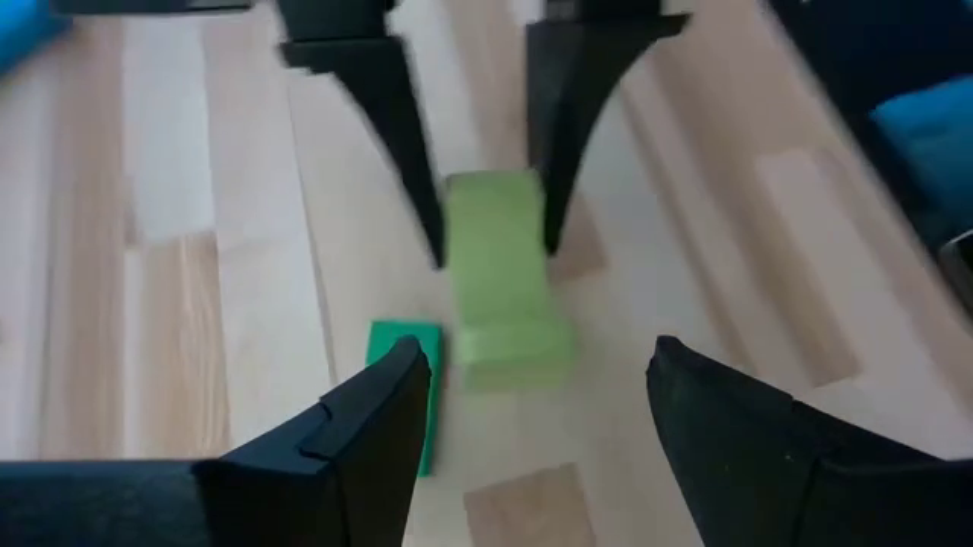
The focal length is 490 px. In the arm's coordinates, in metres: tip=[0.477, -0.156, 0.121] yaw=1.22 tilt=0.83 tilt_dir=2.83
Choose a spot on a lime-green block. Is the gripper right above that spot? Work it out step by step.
Lime-green block: pixel (514, 336)
Going straight down, the gripper lands at: (527, 441)
Error right in the picture ≈ -0.005 m
Error up in the picture ≈ 0.019 m
Picture right, in the arm's axes = (cos(yaw), sin(yaw)) = (cos(1.22), sin(1.22)) = (0.344, 0.939)
Picture up, in the arm's axes = (-sin(yaw), cos(yaw)) = (-0.939, 0.344)
Move = error right · picture right + error up · picture up = -0.005 · (0.344, 0.939) + 0.019 · (-0.939, 0.344) = (-0.020, 0.002) m
Goal = tip + move = (0.477, -0.156) + (-0.020, 0.002) = (0.457, -0.154) m
Length of the move = √((-0.020)² + 0.002²) = 0.02010 m
Lined up (within 0.02 m)? 0.02010 ≥ 0.02, so no
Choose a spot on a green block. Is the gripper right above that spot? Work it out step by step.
Green block: pixel (431, 328)
Going straight down, the gripper lands at: (527, 441)
Error right in the picture ≈ -0.040 m
Error up in the picture ≈ 0.044 m
Picture right, in the arm's axes = (cos(yaw), sin(yaw)) = (cos(1.22), sin(1.22)) = (0.344, 0.939)
Picture up, in the arm's axes = (-sin(yaw), cos(yaw)) = (-0.939, 0.344)
Move = error right · picture right + error up · picture up = -0.040 · (0.344, 0.939) + 0.044 · (-0.939, 0.344) = (-0.055, -0.022) m
Goal = tip + move = (0.477, -0.156) + (-0.055, -0.022) = (0.422, -0.178) m
Length of the move = √((-0.055)² + (-0.022)²) = 0.059 m
Lined up (within 0.02 m)? 0.059 ≥ 0.02, so no
